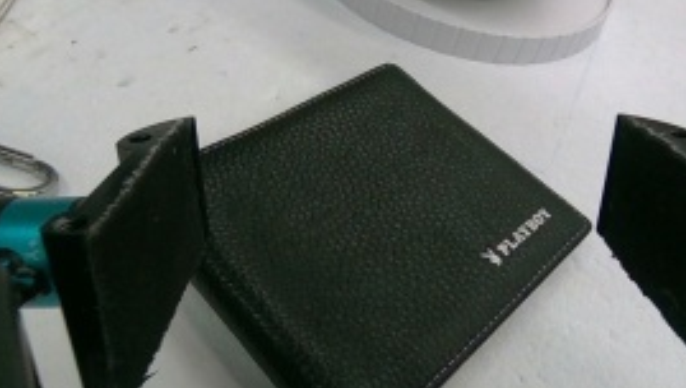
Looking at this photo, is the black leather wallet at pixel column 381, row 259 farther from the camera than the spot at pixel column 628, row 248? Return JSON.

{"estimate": true}

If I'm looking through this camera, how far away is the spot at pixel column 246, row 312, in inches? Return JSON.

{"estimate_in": 5.5}

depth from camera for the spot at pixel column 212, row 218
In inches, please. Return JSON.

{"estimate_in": 6.1}

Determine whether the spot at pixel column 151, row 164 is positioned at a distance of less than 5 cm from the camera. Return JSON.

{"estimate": false}

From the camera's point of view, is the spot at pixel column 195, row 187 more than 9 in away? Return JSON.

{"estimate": false}

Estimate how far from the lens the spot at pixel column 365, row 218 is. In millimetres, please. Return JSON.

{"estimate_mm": 163}

